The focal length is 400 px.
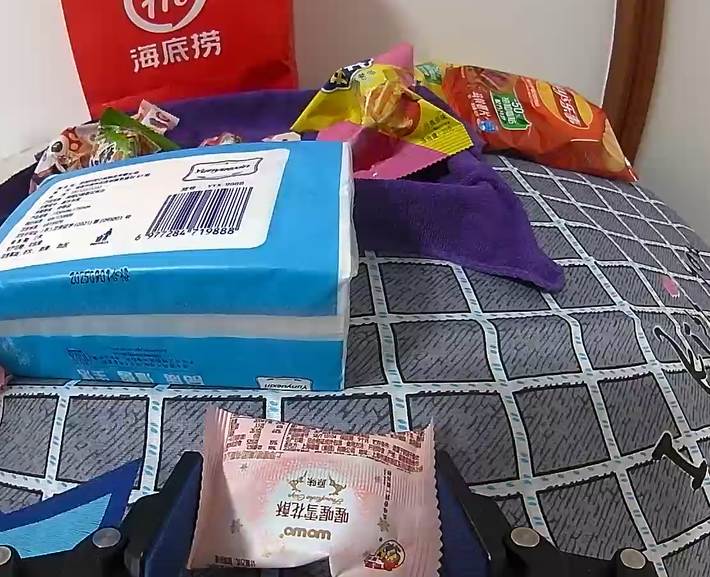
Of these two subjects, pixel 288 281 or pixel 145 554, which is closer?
pixel 145 554

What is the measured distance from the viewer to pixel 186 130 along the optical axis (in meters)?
0.320

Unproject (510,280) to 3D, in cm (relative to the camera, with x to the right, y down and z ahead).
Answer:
(7.7, -0.6, 18.5)

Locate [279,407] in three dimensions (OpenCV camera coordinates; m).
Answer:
(-0.025, 0.039, 0.124)

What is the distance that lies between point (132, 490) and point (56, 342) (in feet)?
0.200

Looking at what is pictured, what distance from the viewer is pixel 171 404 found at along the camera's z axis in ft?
0.399

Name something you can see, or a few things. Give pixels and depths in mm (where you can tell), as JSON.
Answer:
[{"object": "blue tissue pack", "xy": [179, 268], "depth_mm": 97}, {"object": "pink snowflake-crisp packet", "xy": [314, 512], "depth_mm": 90}, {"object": "orange crisp bag", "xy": [532, 114], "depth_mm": 301}, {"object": "red paper bag", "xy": [179, 11]}]

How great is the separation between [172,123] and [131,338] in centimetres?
25.0

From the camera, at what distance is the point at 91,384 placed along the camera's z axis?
0.124m

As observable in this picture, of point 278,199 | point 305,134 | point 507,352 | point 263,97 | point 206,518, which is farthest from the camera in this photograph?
point 263,97

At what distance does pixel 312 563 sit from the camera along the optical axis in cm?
8.2

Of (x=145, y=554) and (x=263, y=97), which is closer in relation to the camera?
(x=145, y=554)

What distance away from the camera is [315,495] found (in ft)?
0.307

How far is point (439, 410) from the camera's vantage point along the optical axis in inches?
5.05

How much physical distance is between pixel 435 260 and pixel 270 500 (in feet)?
0.454

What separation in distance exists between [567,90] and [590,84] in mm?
241

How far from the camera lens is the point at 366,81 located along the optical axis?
0.674 ft

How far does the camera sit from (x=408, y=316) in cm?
16.3
